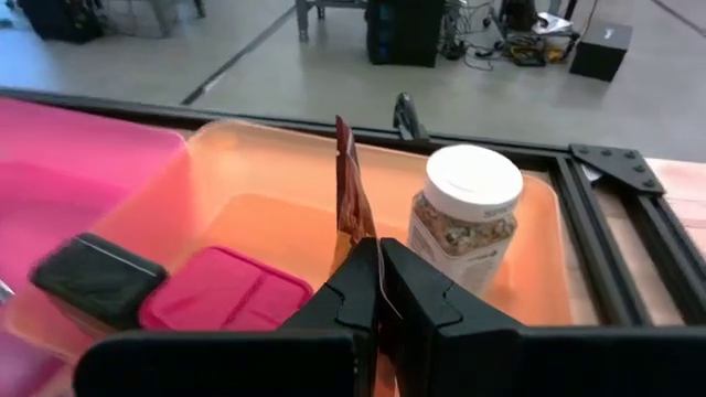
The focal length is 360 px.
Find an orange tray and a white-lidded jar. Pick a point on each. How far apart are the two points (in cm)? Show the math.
Orange tray: pixel (241, 196), depth: about 32.1 cm
White-lidded jar: pixel (461, 218), depth: about 16.7 cm
Offset in the image plane: about 15.0 cm
Depth offset = 32.1 - 16.7 = 15.4 cm
Straight-line distance = sqrt(offset in the image plane^2 + depth offset^2) = sqrt(15.0^2 + 15.4^2) = 21.5 cm
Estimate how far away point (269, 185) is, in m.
0.320
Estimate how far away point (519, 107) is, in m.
2.251
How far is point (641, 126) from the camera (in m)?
2.092
